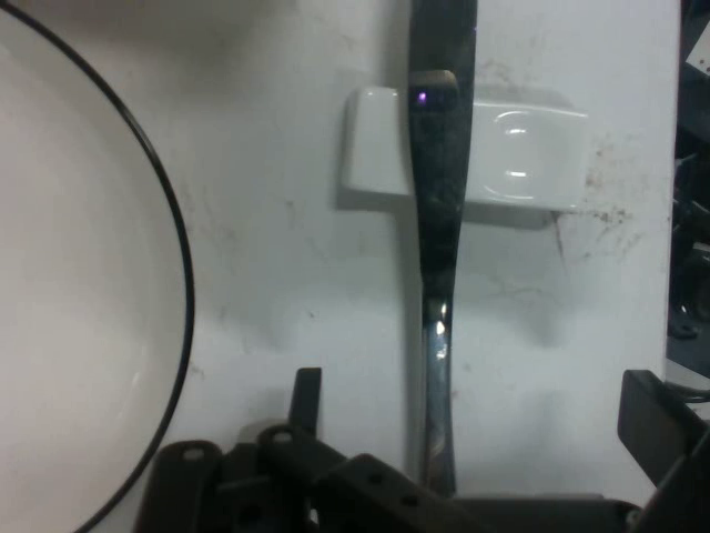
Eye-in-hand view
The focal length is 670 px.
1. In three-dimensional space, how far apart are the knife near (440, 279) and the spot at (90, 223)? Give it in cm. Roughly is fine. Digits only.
11
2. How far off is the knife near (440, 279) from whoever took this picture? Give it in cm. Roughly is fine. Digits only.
21
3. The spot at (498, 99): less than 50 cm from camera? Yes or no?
yes
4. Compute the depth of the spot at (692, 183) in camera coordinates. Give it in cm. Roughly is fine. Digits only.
50
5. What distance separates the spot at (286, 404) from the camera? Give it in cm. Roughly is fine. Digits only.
22
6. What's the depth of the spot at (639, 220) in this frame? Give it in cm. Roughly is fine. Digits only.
21
